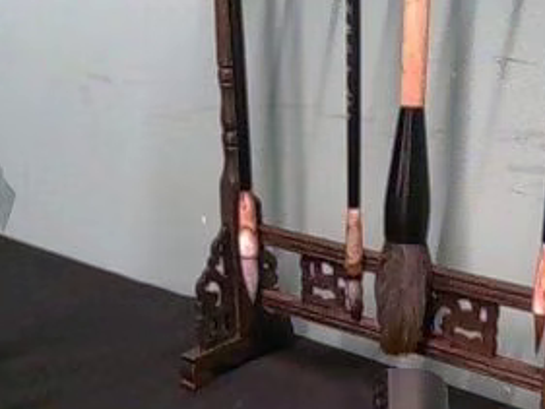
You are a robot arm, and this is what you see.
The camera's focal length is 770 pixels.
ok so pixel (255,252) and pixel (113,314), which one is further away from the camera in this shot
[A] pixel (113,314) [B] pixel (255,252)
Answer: A
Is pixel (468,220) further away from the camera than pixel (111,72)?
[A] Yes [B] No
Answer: B
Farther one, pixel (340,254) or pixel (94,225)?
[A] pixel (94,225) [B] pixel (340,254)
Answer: A
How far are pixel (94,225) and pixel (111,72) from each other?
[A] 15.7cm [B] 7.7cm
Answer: A
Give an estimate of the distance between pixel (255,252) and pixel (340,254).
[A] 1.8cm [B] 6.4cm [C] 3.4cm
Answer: B
